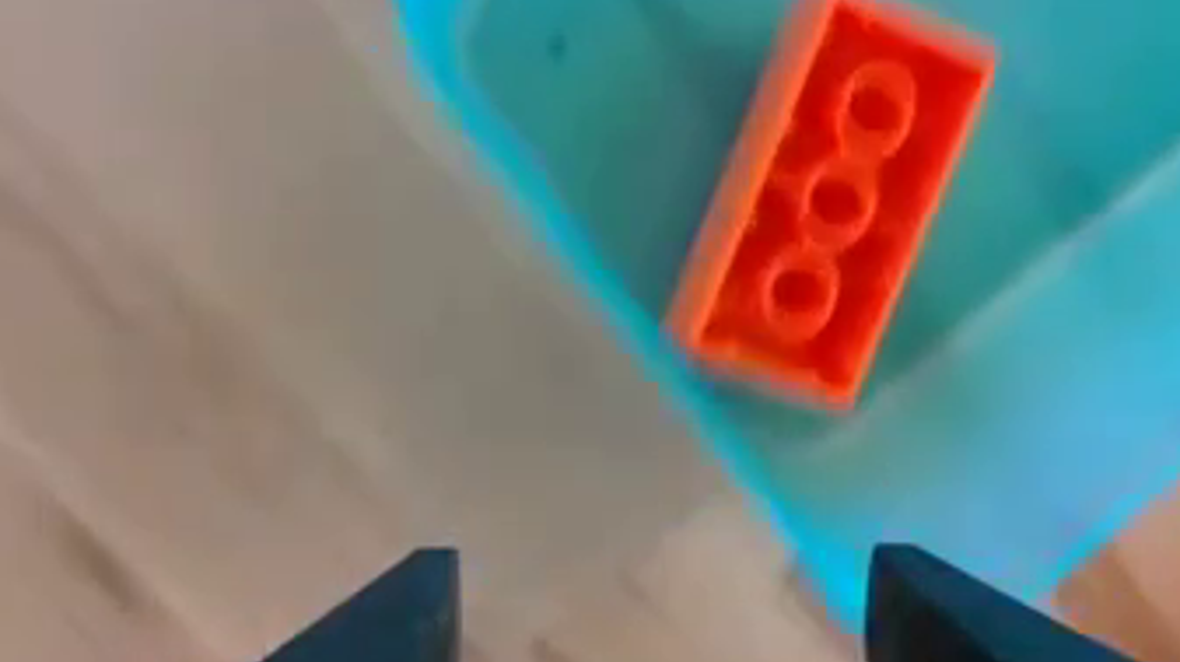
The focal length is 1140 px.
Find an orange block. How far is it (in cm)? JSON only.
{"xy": [877, 82], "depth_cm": 18.8}
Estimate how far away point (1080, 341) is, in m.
0.205
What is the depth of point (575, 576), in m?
0.223
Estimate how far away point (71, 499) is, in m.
0.204
